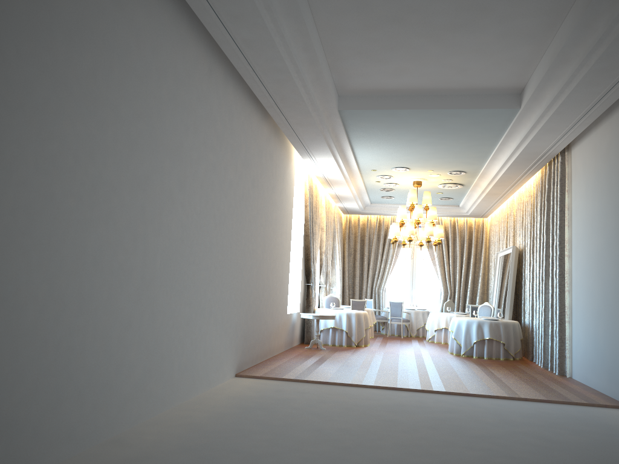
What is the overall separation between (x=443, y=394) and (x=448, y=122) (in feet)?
15.1

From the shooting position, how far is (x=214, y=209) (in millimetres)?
6848

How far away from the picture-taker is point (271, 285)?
32.7ft

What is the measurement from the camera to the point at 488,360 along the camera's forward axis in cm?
1136

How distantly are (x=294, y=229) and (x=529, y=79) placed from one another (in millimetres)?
6624

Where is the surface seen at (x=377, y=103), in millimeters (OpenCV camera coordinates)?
(1126, -2127, 8875)

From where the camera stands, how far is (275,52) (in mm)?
6310

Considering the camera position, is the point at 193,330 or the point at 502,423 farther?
the point at 193,330

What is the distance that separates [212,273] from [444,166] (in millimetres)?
7416

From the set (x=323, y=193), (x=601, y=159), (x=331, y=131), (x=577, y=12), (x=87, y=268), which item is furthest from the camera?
(x=323, y=193)

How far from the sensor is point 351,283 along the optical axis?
1917cm

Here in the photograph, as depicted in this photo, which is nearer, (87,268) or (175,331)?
(87,268)

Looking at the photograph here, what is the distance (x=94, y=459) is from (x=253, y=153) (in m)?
5.44

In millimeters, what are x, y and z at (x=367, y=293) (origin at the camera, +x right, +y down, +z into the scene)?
(2013, 2139, 18693)

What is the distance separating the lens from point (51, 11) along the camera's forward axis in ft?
11.9

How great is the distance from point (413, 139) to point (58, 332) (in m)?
8.07

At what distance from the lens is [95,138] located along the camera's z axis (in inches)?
165

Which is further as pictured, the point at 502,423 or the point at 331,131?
the point at 331,131

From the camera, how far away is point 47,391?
12.2 feet

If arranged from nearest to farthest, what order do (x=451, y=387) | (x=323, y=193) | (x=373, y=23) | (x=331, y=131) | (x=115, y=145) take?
(x=115, y=145)
(x=373, y=23)
(x=451, y=387)
(x=331, y=131)
(x=323, y=193)

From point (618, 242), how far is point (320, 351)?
6.14 m

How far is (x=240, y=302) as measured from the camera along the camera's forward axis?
8.07 m

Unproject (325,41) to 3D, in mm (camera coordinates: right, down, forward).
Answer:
(211, -2507, 7070)
